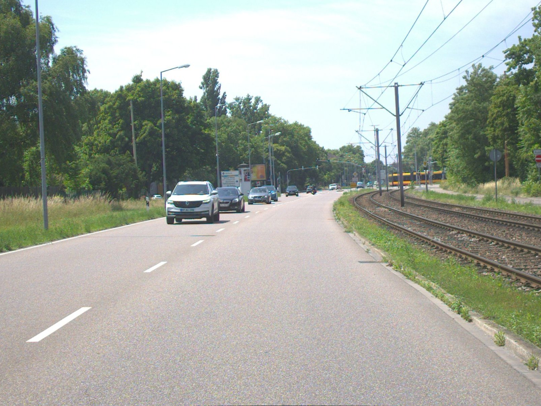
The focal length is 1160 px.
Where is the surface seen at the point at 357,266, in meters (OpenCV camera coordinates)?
(1.57, 1.14, 21.00)

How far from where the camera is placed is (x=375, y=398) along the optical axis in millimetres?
8076

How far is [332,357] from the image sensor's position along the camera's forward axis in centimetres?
997

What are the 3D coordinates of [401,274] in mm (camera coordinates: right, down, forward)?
(2144, 1163, 19013)

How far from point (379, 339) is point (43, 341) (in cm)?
321

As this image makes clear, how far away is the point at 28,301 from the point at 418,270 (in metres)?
6.53

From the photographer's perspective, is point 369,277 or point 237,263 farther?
point 237,263

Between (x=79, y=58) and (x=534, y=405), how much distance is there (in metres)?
64.8

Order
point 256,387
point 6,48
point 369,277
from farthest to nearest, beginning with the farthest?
point 6,48 → point 369,277 → point 256,387

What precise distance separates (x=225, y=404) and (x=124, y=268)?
13.2m

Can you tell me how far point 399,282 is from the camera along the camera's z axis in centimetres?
1741

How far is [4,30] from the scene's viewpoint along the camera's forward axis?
230ft

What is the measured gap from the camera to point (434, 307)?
14.0 meters

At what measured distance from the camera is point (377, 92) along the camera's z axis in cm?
6925

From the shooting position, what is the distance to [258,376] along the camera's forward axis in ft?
29.8

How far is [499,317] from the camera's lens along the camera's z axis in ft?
40.0

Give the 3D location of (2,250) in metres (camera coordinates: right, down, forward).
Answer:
(-6.33, 1.12, 27.45)

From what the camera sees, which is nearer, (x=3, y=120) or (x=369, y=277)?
(x=369, y=277)

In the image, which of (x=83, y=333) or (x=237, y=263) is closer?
(x=83, y=333)

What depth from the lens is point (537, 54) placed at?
72850mm

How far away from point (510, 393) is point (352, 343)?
9.34ft

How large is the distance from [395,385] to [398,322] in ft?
12.5

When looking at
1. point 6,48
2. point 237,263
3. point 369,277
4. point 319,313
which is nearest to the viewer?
point 319,313
